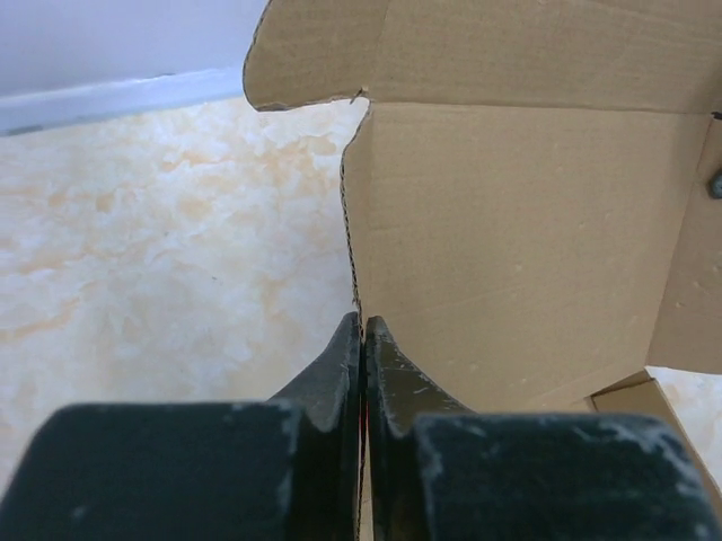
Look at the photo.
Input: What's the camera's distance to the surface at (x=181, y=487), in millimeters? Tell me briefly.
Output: 30 mm.
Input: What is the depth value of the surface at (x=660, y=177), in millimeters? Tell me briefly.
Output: Depth: 259 mm.
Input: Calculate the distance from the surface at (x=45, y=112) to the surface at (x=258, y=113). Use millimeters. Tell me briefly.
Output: About 191 mm.
